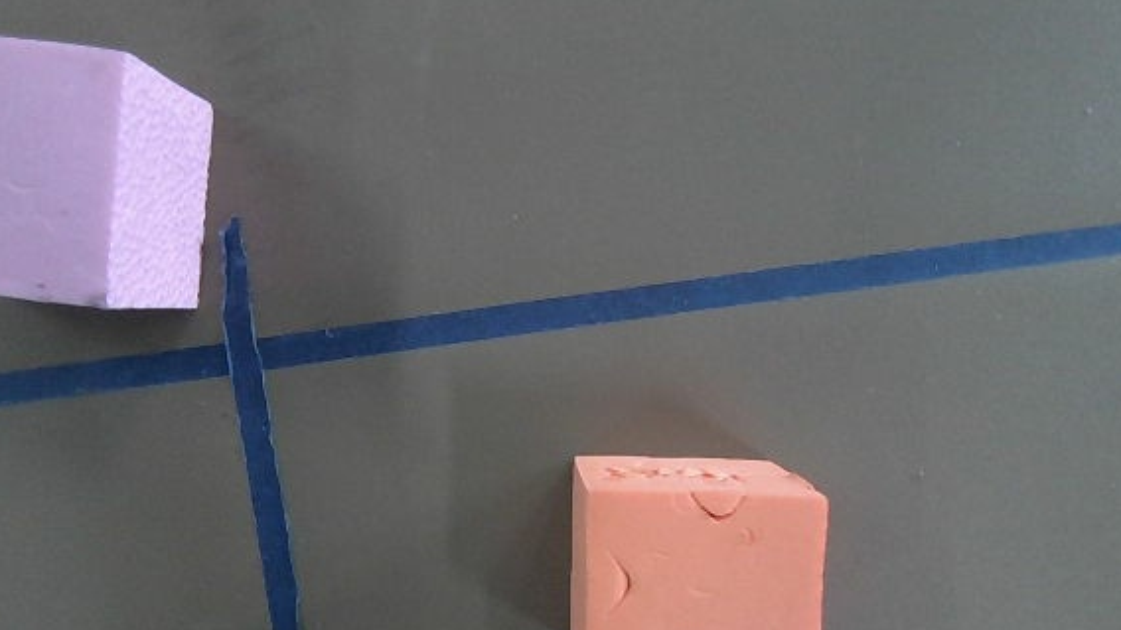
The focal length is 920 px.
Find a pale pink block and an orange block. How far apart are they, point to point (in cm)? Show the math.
Pale pink block: at (75, 147), depth ~ 21.1 cm
Orange block: at (699, 551), depth ~ 22.5 cm
Offset across the image ~ 17.4 cm
Depth offset = 22.5 - 21.1 = 1.4 cm
Straight-line distance = sqrt(offset across the image**2 + depth offset**2) = sqrt(17.4**2 + 1.4**2) = 17.5 cm
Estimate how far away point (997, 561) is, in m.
0.291
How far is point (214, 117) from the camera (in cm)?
26.9
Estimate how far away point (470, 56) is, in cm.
27.3
